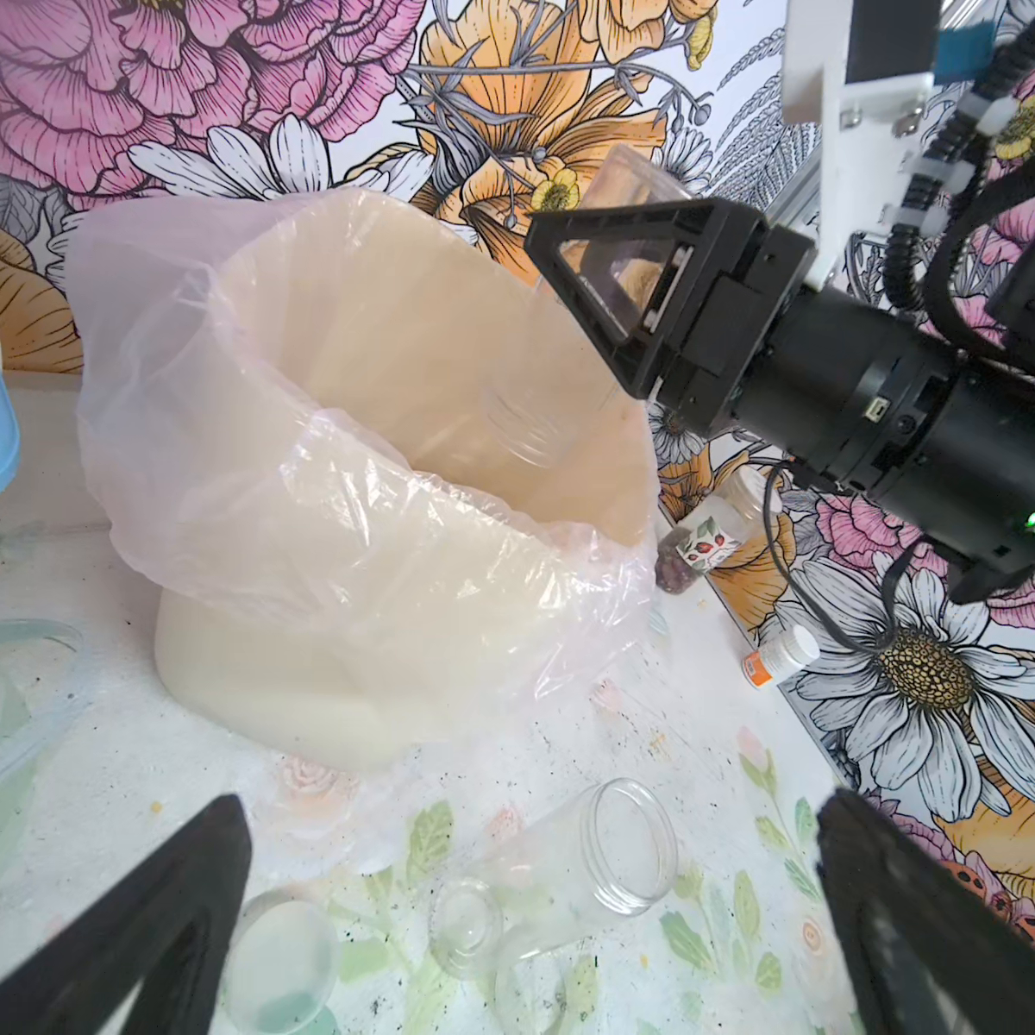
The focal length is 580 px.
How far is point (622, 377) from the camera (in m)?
0.214
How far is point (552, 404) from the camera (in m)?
0.396
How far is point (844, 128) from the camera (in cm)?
19.4
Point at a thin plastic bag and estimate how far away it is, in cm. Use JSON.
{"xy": [397, 580], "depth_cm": 21.3}
